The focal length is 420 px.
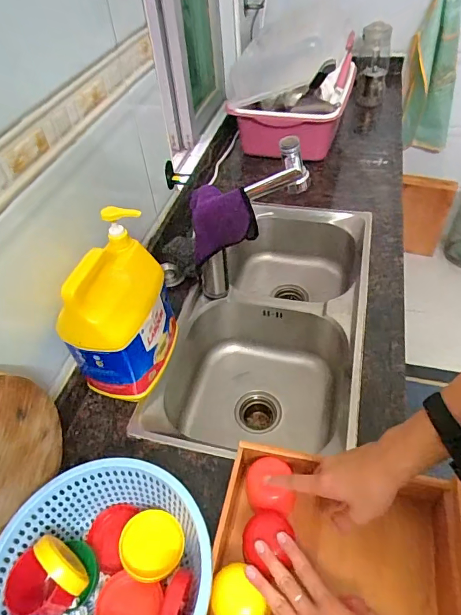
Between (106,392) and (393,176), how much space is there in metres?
1.03

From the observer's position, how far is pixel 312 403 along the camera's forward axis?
1.06m

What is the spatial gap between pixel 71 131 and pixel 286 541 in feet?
2.27

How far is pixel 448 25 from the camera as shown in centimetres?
181.4

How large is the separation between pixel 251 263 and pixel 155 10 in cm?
71.7

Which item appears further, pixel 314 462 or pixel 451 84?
pixel 451 84

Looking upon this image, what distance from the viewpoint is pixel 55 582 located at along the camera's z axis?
1.706 feet

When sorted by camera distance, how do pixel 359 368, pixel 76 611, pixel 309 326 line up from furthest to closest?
pixel 309 326 > pixel 359 368 > pixel 76 611

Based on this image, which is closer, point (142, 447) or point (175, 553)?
point (175, 553)

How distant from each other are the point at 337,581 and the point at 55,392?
0.52 m

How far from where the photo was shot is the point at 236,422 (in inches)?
38.80

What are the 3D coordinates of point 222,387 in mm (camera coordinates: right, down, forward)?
(-21, 203, 1067)

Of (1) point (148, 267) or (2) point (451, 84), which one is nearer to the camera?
(1) point (148, 267)

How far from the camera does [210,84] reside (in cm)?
163.0

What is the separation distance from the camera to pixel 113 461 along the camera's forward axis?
0.61 meters

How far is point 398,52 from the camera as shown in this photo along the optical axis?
199.4cm

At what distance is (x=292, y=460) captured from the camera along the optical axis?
63.1cm

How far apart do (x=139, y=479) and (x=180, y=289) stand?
0.48 m

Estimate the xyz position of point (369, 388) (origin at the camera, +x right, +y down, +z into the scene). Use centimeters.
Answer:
(25.7, 15.0, 77.9)

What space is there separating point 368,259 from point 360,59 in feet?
4.14

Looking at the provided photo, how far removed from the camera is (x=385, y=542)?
0.59 m

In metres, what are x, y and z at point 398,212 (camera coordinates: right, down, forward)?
(0.468, -0.265, 1.174)

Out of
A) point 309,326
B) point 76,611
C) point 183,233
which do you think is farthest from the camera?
point 183,233
